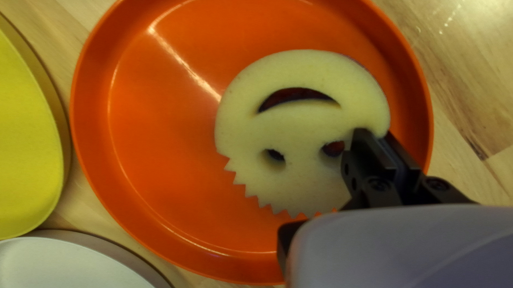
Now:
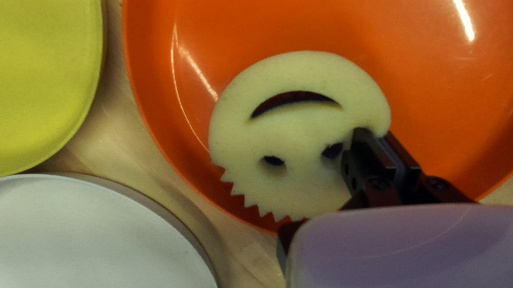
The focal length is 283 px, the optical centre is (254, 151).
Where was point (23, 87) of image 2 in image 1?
[16, 171]
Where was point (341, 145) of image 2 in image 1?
moved
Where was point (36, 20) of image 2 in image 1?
[18, 127]
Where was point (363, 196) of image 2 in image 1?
on the gripper
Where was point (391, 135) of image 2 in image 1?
on the gripper
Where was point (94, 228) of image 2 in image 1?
[84, 268]
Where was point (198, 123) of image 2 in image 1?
[147, 193]
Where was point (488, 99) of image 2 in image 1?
hidden
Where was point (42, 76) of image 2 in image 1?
[29, 164]
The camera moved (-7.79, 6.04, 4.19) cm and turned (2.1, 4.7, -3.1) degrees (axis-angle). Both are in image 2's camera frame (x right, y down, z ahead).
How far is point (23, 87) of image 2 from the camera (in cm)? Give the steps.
Match in image 1: (16, 171)
Lens distortion: small
Without the rotation = (16, 171) rotated by (-2.1, -4.7, 3.1) degrees = (-28, 169)
Disparity in y = 169 - 87 = 82 px
Pixels from centre = 169 - 151 = 18 px
Depth = (focal length * move down - pixels from centre * move ahead) / disparity = (283 * 6.04 - 18 * 4.19) / 82 = (1709.32 - 75.42) / 82 = 1633.9 / 82 = 19.9 cm
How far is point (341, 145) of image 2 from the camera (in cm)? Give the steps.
Match in image 1: it moved, so can't triangulate
Depth by eye ≈ 16.2 cm
